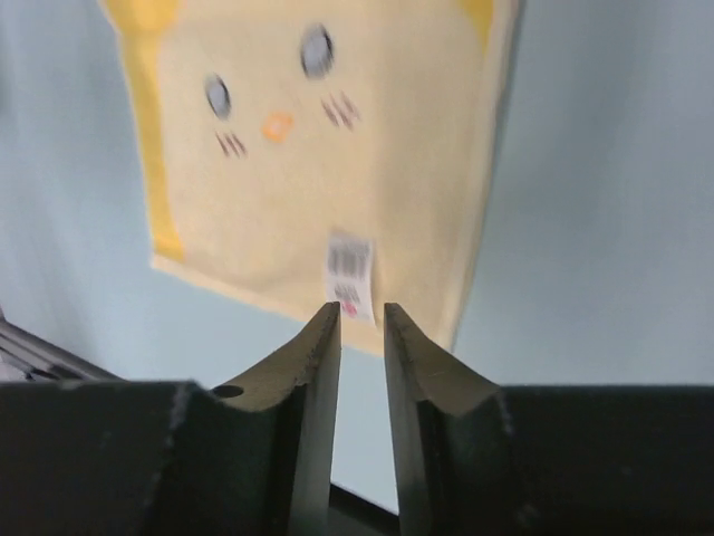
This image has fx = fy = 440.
Let me know the depth of point (624,475). Tell me briefly.

The camera sees point (624,475) at a depth of 0.031 m.

quick q: point (437,227) under 0.1 m from the cam? Yes or no?

no

Of point (424,74) and point (132,83), which one is farther from the camera? Tell me briefly.

Measured from the camera, the farther of point (132,83) and point (424,74) is point (132,83).

Work out whether point (220,235) or point (113,246) is the more distant one. Tell me briefly.

Between point (220,235) and point (113,246), the object deeper in the scene is point (113,246).

